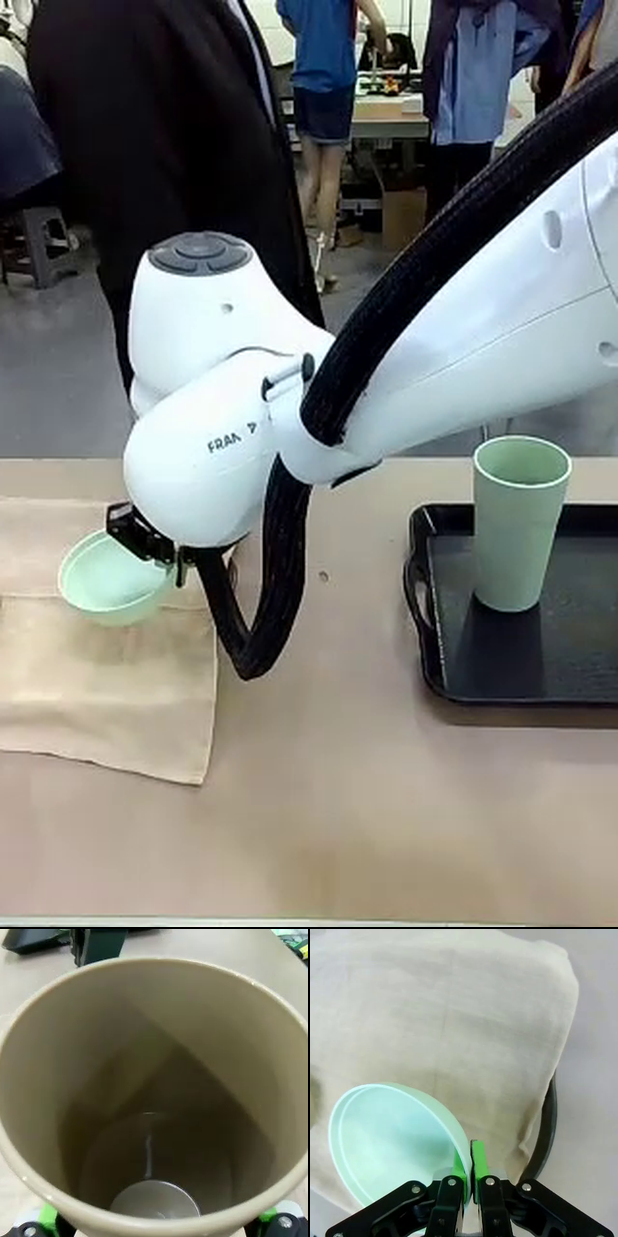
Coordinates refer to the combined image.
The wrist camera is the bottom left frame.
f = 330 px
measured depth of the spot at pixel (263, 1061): 12.0 cm
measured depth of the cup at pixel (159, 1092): 16.2 cm
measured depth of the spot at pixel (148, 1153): 18.9 cm
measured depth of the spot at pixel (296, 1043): 10.0 cm
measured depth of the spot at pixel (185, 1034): 13.8 cm
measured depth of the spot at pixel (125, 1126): 17.3 cm
